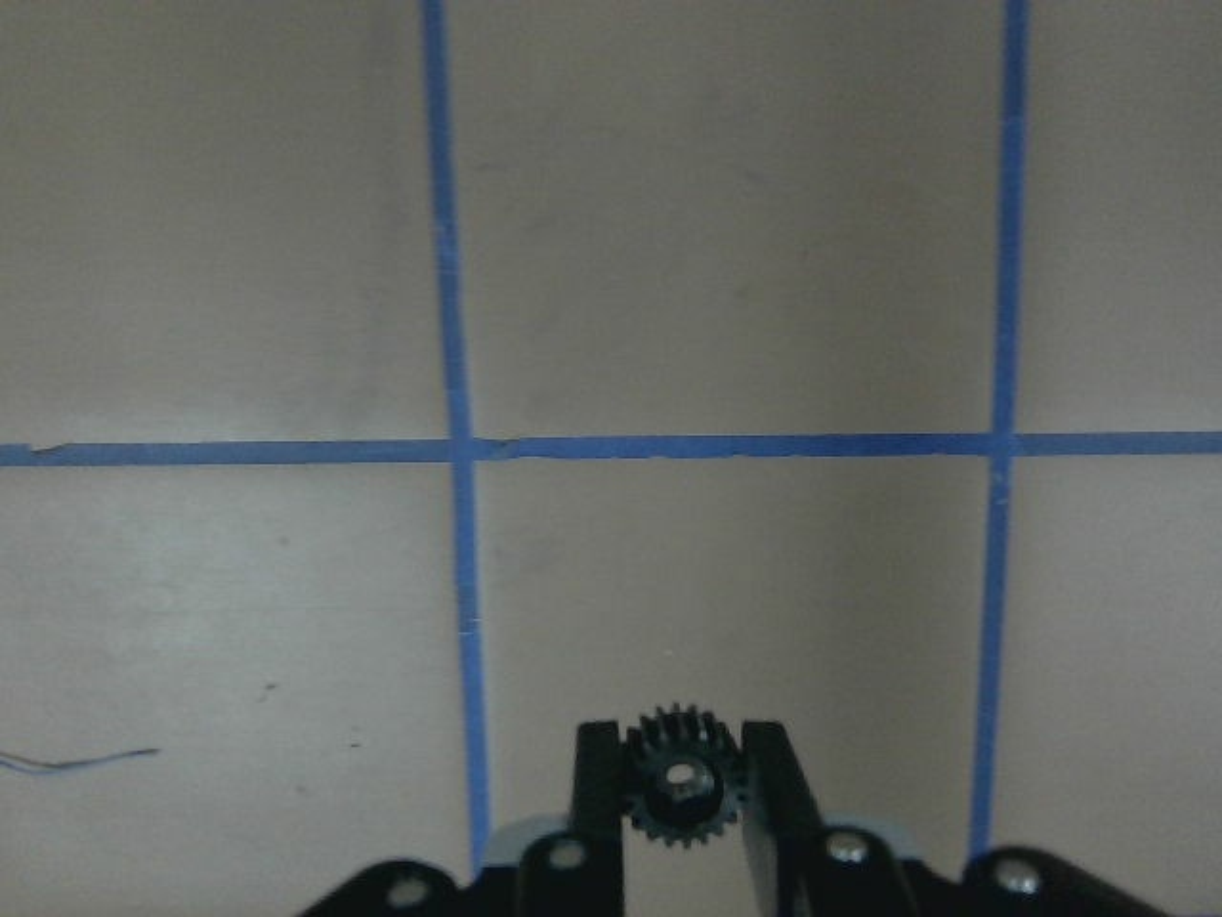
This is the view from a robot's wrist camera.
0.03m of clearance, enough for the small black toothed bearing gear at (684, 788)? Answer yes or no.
Yes.

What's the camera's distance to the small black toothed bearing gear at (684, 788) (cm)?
Roughly 14.2cm.

